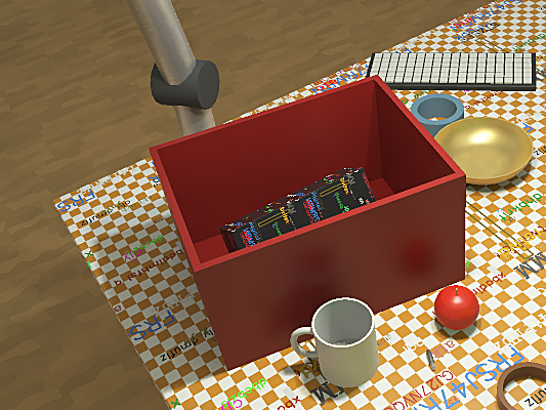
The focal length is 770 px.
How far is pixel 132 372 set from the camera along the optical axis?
2.05 m

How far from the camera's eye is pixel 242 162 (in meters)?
1.29

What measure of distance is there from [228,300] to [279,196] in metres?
0.34

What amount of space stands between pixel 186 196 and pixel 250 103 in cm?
165.5

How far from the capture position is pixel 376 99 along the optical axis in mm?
1301

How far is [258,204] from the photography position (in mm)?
1360

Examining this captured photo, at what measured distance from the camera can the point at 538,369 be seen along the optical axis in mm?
1041

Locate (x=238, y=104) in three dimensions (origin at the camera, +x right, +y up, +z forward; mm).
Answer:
(-132, 383, 2918)

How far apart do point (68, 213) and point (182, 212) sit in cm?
29.5

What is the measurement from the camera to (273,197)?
1.36 m

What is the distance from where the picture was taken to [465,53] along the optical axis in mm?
1658

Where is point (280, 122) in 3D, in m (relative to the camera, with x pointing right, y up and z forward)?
(0.012, 0.137, 1.268)

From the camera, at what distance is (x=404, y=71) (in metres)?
1.65

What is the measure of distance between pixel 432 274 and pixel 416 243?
0.275 ft

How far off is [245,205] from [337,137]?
201 mm

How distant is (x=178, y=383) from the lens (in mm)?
1151

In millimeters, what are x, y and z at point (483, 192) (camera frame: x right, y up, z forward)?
(376, 23, 1351)
